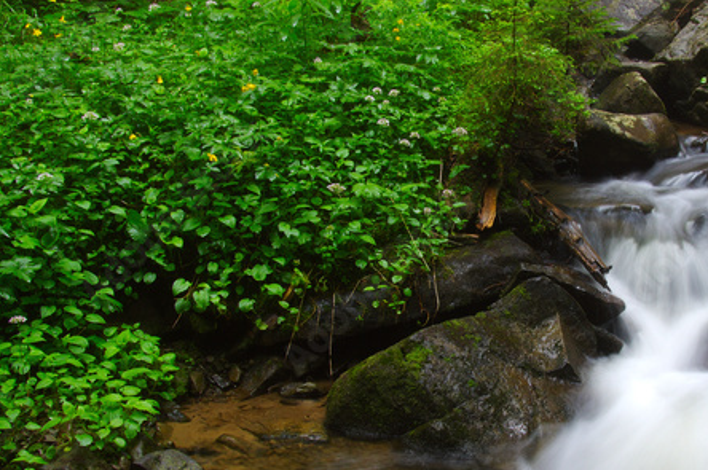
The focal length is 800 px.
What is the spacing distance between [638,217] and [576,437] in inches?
101

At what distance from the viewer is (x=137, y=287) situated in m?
5.75

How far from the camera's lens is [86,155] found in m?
5.48

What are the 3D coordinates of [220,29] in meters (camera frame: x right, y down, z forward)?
(-1.04, -1.71, 7.19)

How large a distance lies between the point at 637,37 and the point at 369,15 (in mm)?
5166

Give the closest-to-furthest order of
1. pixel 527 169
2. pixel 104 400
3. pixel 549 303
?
pixel 104 400
pixel 549 303
pixel 527 169

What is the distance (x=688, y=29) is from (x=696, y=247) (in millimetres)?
4675

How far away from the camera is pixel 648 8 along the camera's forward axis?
37.0 feet

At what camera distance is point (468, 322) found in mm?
5402

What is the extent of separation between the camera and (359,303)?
5551 mm

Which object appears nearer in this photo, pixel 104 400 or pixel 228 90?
pixel 104 400

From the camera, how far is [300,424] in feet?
17.3

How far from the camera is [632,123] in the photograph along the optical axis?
25.2 feet

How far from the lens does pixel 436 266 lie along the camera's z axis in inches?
224

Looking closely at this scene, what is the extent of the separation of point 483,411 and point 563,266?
5.26 feet

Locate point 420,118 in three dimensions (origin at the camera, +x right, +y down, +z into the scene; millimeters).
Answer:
(522, -870, 6078)

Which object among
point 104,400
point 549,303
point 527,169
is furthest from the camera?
point 527,169

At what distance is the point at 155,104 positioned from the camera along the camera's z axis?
582 centimetres

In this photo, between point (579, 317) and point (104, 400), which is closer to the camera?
point (104, 400)

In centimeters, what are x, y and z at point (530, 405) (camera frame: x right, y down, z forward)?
(118, 114, 519)

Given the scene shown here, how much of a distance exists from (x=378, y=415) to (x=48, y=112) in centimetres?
288

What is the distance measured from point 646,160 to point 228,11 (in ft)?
13.5

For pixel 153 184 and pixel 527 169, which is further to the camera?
pixel 527 169
